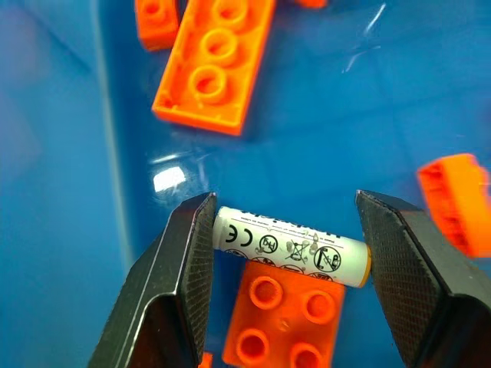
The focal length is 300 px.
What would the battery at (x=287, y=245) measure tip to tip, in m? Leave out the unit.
0.051
